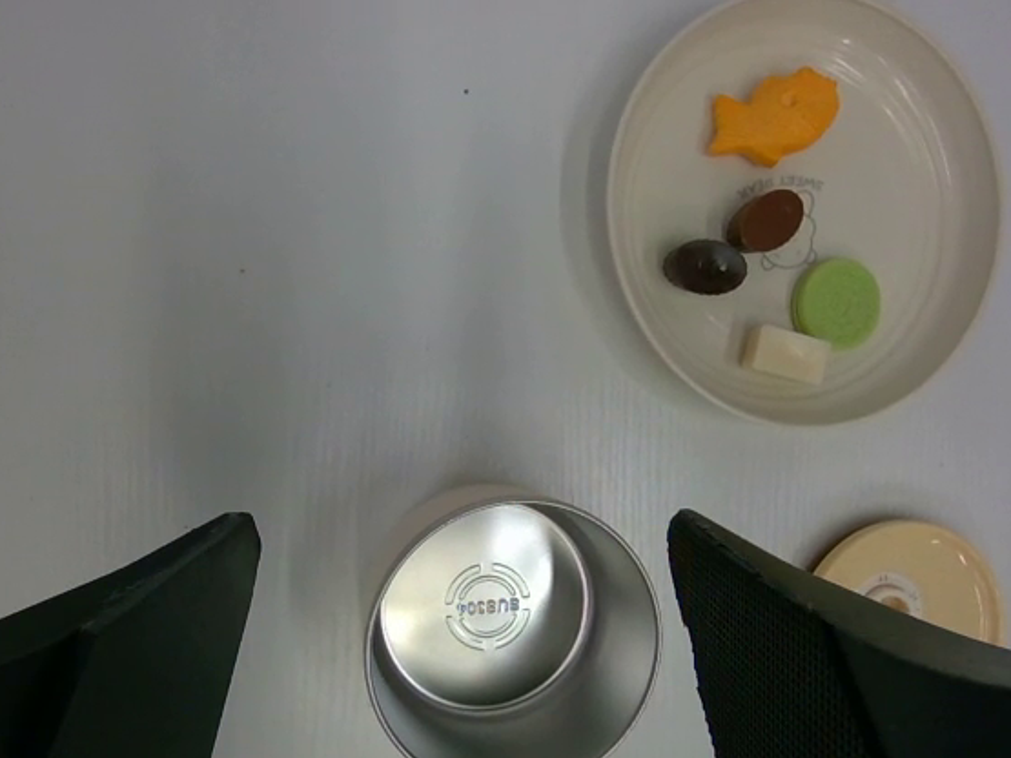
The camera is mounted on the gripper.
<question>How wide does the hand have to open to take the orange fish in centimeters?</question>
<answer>3.5 cm</answer>
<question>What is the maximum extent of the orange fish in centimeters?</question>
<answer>6.2 cm</answer>
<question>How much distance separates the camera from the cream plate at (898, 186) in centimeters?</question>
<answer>34.6 cm</answer>
